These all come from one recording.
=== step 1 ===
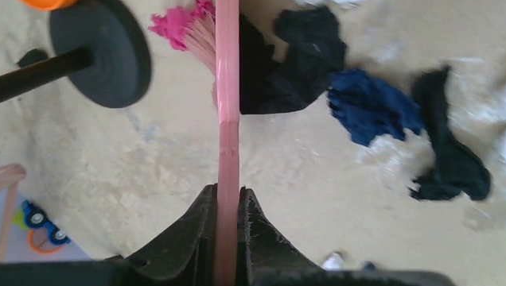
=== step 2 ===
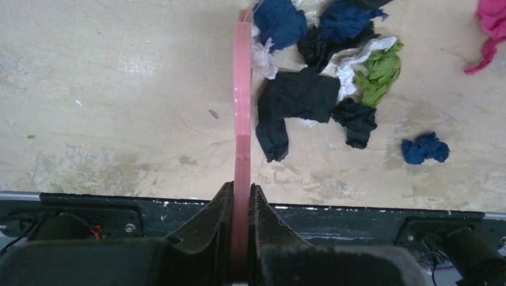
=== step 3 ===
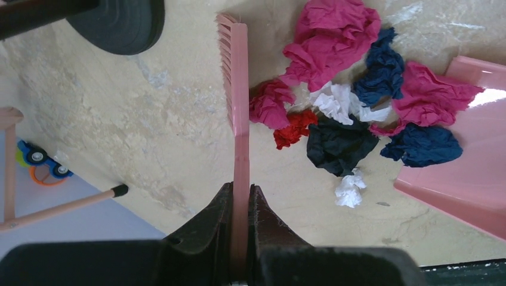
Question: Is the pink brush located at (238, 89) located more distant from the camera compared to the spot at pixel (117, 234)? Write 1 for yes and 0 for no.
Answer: 0

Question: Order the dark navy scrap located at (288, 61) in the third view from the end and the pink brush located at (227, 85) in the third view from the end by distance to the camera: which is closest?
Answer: the pink brush

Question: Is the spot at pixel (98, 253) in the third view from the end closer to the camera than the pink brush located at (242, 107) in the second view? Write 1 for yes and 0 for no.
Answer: 0

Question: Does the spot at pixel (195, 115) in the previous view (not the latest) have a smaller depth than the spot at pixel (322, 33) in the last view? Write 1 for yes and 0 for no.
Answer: 0

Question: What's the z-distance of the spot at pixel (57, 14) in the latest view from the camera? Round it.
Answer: 0.19 m

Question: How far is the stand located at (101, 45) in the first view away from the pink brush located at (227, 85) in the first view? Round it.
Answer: 0.19 m

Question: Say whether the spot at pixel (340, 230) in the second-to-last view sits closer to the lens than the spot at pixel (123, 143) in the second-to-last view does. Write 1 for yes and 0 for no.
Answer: 0

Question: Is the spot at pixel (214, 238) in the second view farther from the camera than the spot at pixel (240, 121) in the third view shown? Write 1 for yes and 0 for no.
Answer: 0

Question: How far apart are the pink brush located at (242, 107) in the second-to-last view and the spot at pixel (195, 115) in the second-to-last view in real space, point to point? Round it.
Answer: 0.16 m

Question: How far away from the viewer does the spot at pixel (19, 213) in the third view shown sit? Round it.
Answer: 0.46 m

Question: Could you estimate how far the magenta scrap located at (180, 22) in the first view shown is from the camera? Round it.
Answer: 0.23 m

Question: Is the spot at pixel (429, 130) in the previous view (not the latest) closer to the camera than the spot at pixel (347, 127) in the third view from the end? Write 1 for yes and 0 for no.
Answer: 0

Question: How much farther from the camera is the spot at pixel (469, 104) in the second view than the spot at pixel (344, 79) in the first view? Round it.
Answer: 0.09 m

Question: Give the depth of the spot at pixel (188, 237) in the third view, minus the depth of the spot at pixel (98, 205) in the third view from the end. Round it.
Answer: -0.39 m

